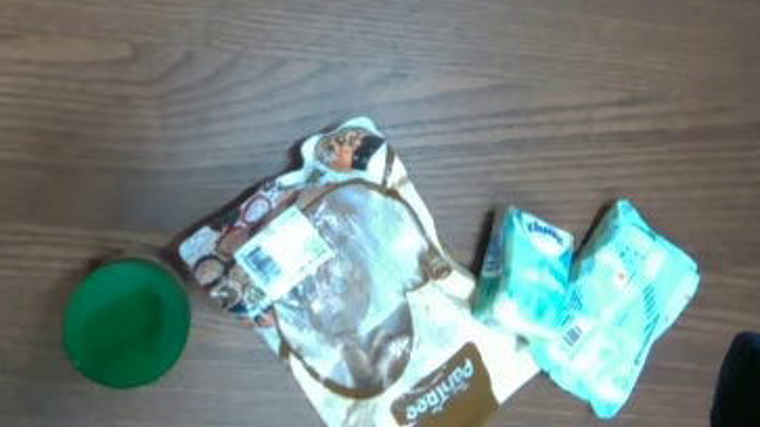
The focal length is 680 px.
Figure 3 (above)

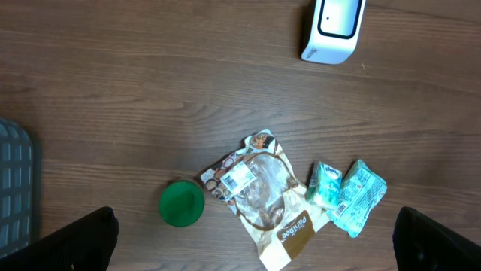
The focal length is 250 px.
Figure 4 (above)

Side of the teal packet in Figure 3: right.
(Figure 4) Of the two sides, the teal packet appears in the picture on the right.
